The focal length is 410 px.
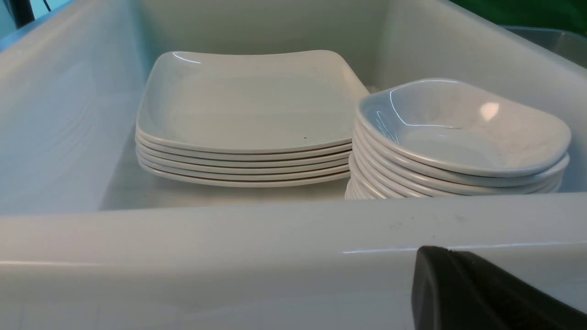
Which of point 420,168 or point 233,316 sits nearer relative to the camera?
point 233,316

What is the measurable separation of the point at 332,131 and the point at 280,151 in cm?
7.8

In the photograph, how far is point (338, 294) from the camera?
0.400ft

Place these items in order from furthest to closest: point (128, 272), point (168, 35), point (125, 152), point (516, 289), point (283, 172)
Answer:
point (168, 35)
point (125, 152)
point (283, 172)
point (128, 272)
point (516, 289)

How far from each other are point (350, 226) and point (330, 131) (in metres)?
0.290

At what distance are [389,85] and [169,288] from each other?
20.62 inches

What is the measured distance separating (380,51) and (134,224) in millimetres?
532

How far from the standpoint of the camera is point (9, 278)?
0.374ft

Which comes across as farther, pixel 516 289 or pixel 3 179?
pixel 3 179

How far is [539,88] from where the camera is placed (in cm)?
30.5

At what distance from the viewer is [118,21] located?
1.468 ft

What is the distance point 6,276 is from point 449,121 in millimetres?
296

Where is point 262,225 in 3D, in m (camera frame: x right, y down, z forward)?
(-0.010, 0.017, 0.126)

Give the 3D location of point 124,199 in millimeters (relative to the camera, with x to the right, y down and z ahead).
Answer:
(-155, 26, 377)

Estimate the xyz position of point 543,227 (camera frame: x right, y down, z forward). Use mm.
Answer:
(78, 18, 131)

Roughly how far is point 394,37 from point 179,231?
50.9 centimetres

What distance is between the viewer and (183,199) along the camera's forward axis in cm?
37.7

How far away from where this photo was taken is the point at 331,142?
1.166ft

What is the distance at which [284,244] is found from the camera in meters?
0.120

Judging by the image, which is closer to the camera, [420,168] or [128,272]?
[128,272]

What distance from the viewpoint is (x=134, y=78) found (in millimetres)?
491

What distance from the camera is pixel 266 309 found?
123 millimetres

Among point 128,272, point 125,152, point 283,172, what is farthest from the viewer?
point 125,152
